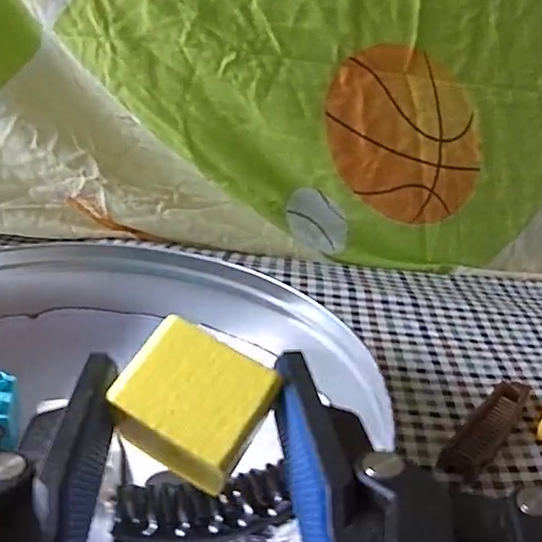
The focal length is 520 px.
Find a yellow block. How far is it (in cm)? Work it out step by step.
Pixel: (187, 401)
Endpoints: (127, 367), (250, 437)
Size in the image = sqrt((250 - 127)**2 + (437 - 367)**2) = 142 px
Real size ~ 2.9 cm
Depth = focal length * real size / size in the image = 520 * 2.9 / 142 = 10.6 cm
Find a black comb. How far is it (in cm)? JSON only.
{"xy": [158, 517], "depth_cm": 15.5}
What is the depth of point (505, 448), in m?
0.245
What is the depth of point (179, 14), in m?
0.390
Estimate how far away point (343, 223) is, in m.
0.469
